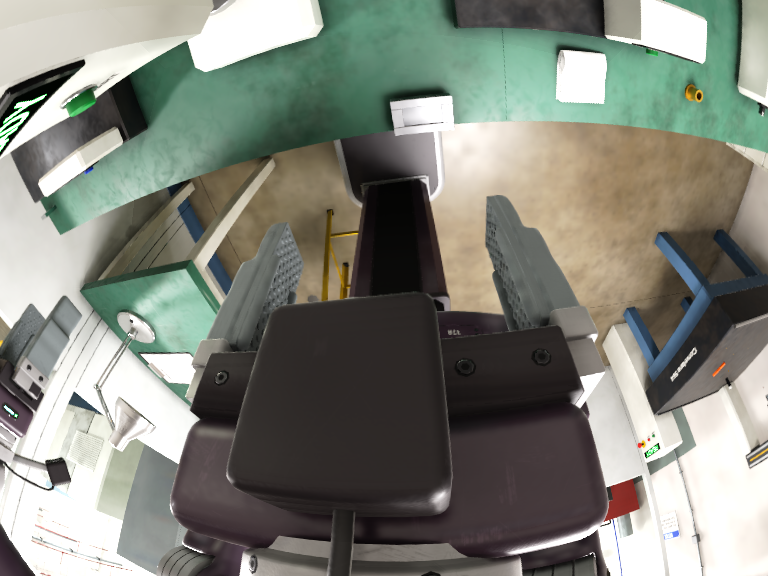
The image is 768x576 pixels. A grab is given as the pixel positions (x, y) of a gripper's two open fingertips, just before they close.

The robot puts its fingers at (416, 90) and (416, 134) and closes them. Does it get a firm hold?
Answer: Yes

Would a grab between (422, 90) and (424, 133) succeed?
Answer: Yes

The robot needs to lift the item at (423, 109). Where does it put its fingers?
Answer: [[419, 90], [424, 134]]

